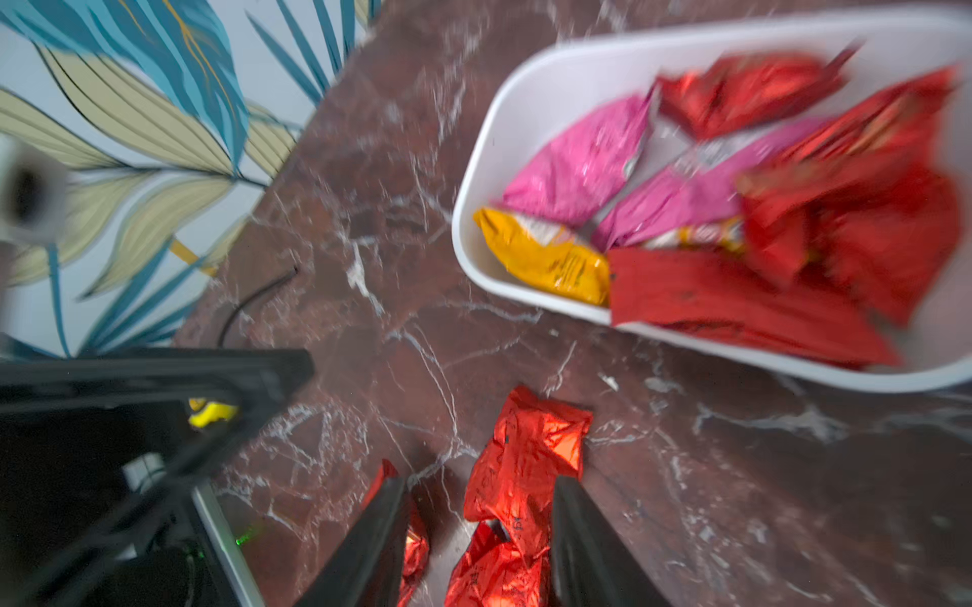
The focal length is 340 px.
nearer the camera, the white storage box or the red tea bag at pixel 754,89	The red tea bag.
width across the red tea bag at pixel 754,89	3.5 cm.
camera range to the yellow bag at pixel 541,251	21.4 cm.
